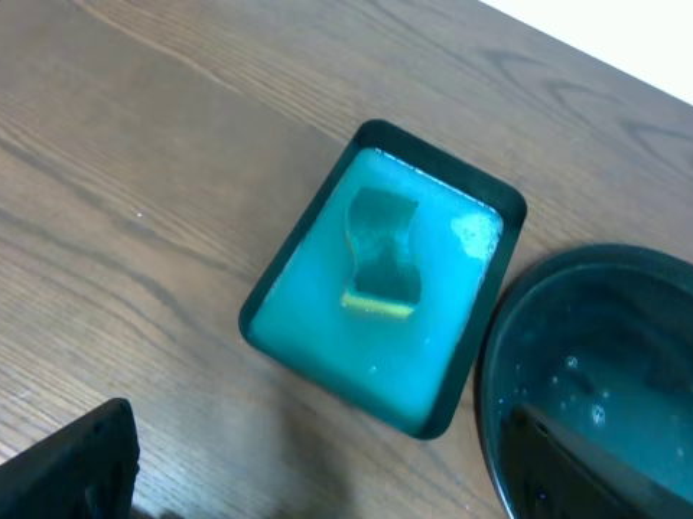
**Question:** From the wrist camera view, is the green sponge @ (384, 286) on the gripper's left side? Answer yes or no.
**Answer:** No.

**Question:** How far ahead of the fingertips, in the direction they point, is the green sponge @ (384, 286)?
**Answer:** 11.5 in.

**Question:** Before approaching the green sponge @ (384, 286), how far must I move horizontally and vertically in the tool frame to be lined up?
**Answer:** 2.2 in right / 5.2 in down.

